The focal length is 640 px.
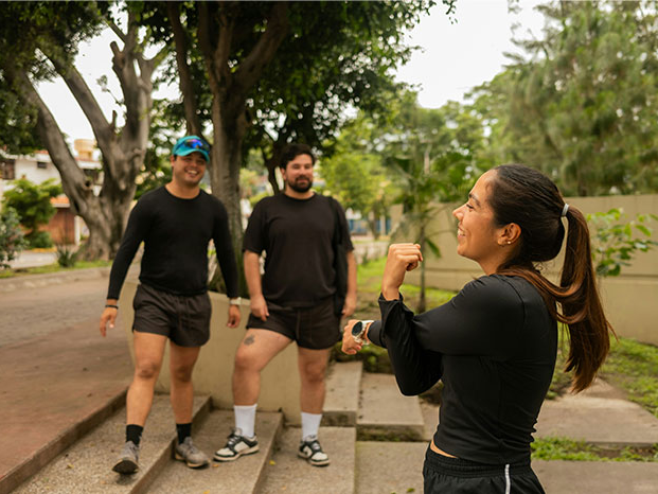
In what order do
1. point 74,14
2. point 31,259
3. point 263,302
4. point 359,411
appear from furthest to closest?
1. point 31,259
2. point 74,14
3. point 359,411
4. point 263,302

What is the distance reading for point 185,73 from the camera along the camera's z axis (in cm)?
737

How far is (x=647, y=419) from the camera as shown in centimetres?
555

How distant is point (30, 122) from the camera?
16056 millimetres

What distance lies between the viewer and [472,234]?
1.77m

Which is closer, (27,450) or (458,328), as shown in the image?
(458,328)

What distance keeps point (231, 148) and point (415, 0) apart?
275 centimetres

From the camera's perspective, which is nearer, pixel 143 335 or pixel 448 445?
pixel 448 445

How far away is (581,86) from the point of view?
1131 cm

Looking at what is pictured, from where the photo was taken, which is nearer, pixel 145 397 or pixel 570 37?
pixel 145 397

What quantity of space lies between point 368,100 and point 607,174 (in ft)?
13.9

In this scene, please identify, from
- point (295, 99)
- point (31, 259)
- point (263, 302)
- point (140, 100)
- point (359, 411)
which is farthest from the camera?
point (31, 259)

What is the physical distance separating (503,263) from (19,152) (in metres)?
17.4

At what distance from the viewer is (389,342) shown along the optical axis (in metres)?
1.73

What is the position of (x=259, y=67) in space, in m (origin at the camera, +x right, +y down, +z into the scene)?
(-0.77, -1.99, 7.01)

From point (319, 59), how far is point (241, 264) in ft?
10.3

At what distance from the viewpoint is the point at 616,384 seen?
6828mm

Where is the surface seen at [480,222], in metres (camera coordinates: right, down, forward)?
(0.42, -0.07, 1.76)

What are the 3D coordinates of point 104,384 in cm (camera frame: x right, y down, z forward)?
(-178, 109, 500)

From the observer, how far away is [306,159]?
163 inches

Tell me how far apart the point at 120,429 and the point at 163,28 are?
18.9ft

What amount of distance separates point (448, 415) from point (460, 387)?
0.11 meters

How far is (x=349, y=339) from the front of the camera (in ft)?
6.07
